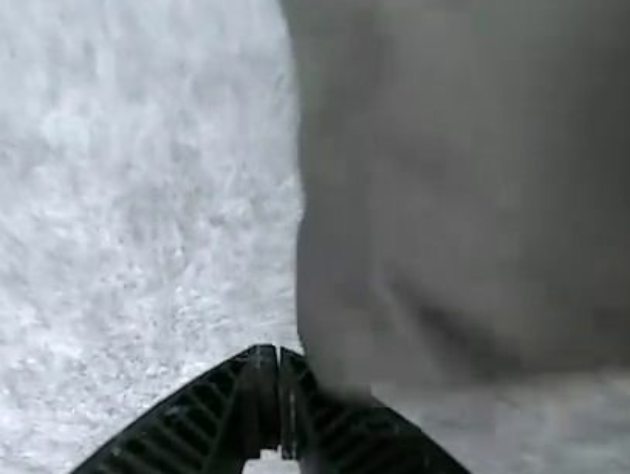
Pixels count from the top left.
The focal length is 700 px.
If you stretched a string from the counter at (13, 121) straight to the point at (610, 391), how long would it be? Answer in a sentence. The counter at (13, 121) and the point at (610, 391) are 14.5 centimeters apart.
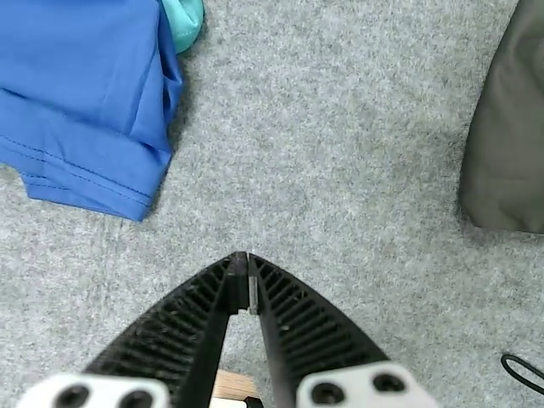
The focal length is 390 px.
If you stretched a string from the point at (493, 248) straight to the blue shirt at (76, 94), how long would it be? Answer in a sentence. The point at (493, 248) and the blue shirt at (76, 94) are 28.5 centimeters apart.
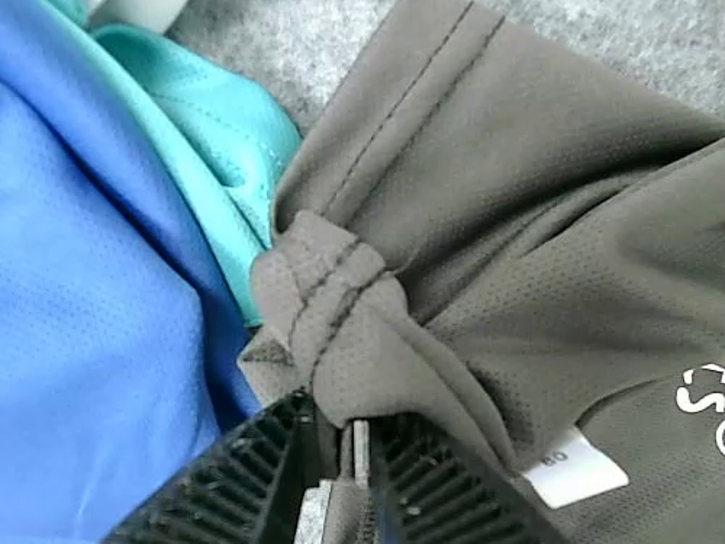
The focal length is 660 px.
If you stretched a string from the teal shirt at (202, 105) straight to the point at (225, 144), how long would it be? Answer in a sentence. The teal shirt at (202, 105) and the point at (225, 144) are 1.0 centimeters apart.
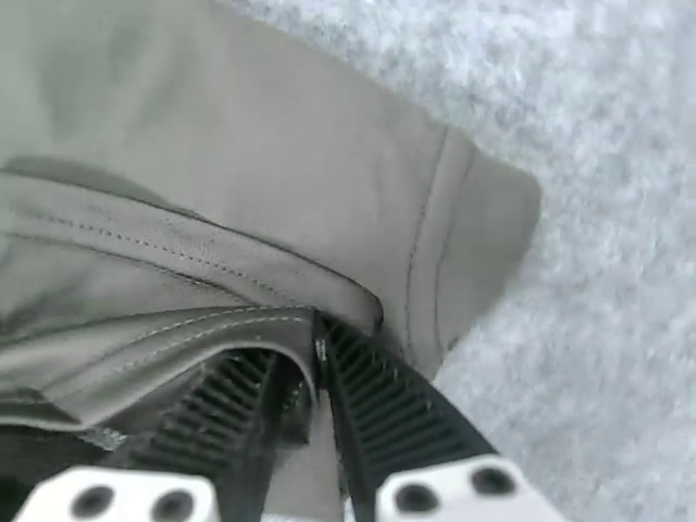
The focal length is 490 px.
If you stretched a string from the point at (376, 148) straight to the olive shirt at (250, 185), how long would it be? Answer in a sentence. The point at (376, 148) and the olive shirt at (250, 185) are 3.5 centimeters apart.
